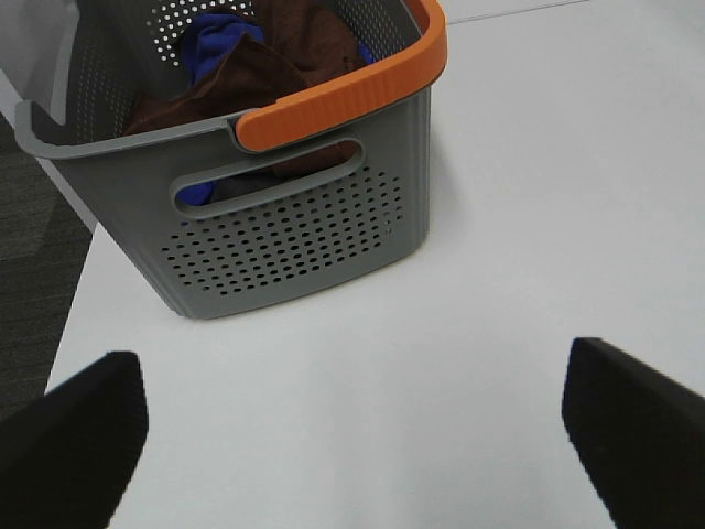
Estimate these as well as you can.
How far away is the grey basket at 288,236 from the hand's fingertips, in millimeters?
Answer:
approx. 265 mm
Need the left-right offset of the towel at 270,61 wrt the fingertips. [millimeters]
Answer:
left: 65 mm
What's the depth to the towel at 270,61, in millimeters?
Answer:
approx. 480 mm
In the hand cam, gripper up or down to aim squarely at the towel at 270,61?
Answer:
up
